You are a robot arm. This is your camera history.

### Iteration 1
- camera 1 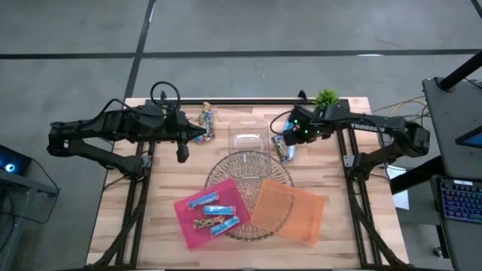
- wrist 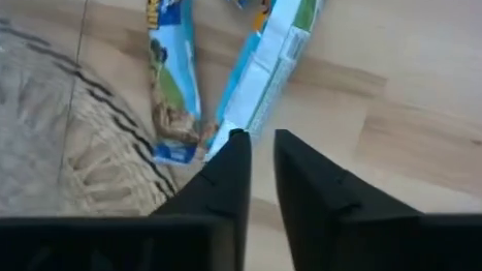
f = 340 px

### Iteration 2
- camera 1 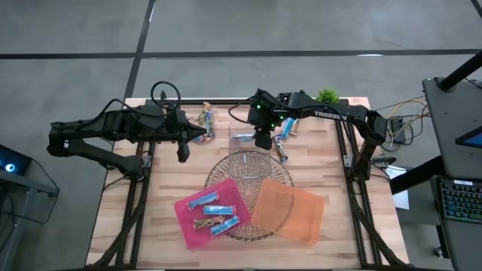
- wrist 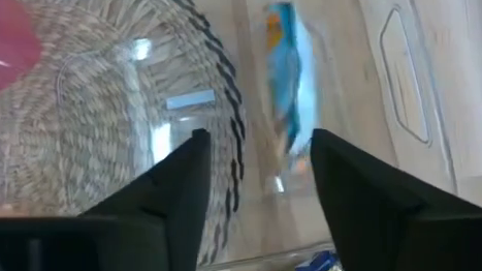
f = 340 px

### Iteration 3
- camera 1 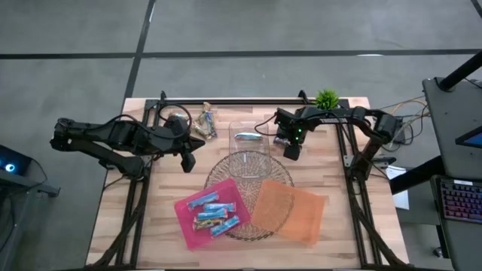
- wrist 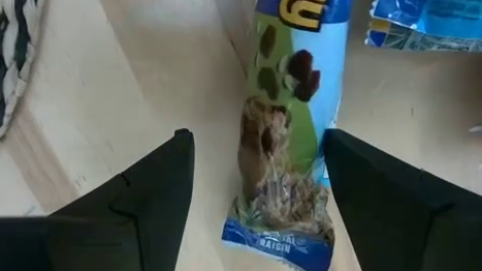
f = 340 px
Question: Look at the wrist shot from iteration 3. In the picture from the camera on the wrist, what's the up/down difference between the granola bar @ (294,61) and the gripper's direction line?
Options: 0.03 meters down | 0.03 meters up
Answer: 0.03 meters up

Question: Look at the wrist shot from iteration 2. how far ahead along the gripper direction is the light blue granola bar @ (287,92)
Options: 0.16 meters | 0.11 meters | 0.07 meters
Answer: 0.16 meters

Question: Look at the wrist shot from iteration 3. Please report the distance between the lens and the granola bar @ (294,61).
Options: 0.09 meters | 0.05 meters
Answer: 0.09 meters

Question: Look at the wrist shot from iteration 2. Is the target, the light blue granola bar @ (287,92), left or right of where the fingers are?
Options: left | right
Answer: right

